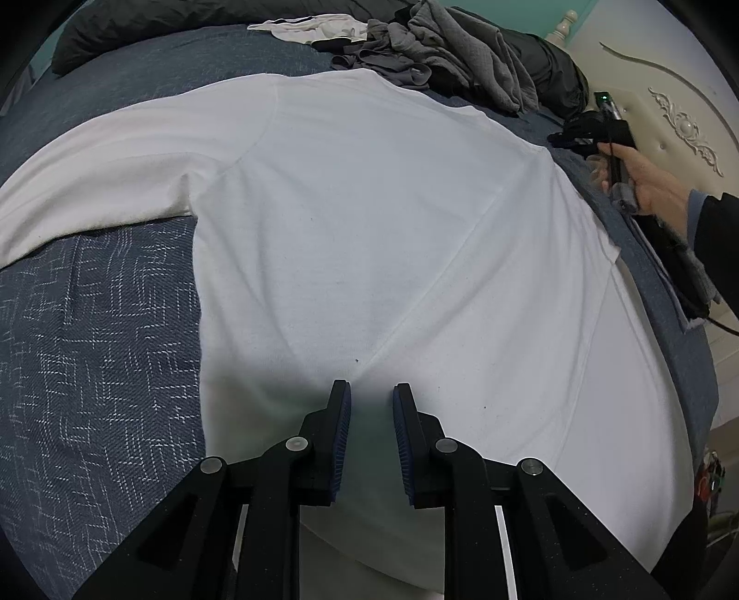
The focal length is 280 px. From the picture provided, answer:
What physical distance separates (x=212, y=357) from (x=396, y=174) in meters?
0.147

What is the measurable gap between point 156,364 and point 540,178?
14.92 inches

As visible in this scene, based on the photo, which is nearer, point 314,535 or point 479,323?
point 314,535

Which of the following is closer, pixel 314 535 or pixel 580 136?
pixel 314 535

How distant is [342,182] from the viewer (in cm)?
14.7

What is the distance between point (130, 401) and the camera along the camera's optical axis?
73 millimetres

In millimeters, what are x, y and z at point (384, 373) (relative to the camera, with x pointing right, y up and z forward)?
(6, -25, 118)

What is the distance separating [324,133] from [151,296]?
0.474 ft

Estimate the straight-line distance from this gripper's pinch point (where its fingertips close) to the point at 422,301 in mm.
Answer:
49

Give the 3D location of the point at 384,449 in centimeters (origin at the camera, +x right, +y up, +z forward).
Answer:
(0.6, -5.4, 10.6)

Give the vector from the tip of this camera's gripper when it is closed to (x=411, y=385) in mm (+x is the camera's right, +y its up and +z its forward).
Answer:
(18, 4, -11)

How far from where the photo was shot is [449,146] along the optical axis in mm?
213

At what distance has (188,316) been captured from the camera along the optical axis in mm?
93

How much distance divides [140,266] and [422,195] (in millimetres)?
158

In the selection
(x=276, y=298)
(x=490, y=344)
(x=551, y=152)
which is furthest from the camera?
(x=551, y=152)

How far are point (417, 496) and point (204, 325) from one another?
9.2 cm

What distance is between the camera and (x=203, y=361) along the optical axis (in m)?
0.091

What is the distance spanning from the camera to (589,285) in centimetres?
19.8

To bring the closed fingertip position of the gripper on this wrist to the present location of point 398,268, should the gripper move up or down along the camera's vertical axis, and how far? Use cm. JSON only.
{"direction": "up", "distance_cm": 5.8}

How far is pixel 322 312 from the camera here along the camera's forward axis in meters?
0.119

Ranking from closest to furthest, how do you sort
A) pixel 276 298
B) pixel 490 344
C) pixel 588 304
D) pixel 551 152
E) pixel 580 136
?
1. pixel 276 298
2. pixel 490 344
3. pixel 588 304
4. pixel 580 136
5. pixel 551 152

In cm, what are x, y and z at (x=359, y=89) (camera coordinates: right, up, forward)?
(-1.0, 21.8, 21.5)

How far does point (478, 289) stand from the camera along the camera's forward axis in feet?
0.495

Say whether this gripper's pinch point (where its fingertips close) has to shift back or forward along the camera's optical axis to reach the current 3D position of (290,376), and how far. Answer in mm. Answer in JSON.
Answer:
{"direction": "back", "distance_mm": 26}

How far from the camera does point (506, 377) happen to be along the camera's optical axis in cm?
13.7

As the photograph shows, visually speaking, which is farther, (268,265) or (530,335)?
(530,335)

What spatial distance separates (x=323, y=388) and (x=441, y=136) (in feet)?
0.772
